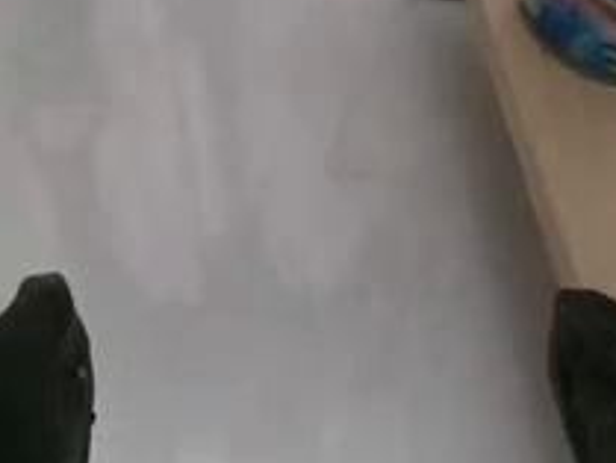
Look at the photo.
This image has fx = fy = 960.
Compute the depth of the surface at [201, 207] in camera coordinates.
400 mm
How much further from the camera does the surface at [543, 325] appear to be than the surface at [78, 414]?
321 mm
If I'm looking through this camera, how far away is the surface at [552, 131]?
419 mm
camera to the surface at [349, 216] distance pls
421 mm
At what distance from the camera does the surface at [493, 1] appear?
458 mm
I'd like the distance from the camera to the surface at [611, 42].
423 mm
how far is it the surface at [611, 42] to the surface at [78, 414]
376 mm
